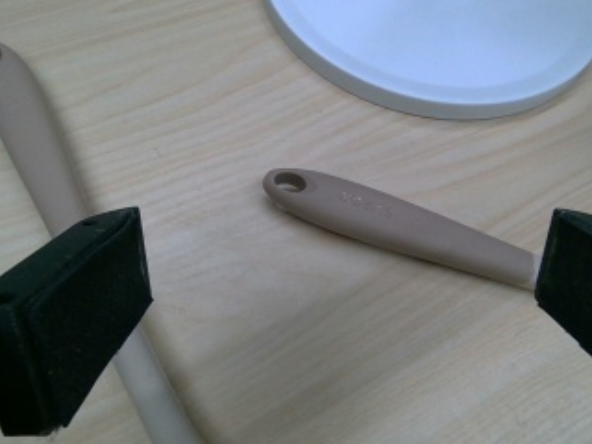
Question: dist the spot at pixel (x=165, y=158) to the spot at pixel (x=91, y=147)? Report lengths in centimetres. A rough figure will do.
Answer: 4

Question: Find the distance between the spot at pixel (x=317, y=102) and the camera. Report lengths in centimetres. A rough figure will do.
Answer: 21

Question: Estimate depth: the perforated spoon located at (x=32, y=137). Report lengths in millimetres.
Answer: 177

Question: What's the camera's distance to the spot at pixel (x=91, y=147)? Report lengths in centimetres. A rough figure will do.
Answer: 19

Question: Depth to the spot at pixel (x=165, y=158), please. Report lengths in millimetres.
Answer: 192

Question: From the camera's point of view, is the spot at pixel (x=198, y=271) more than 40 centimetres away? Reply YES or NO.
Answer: NO

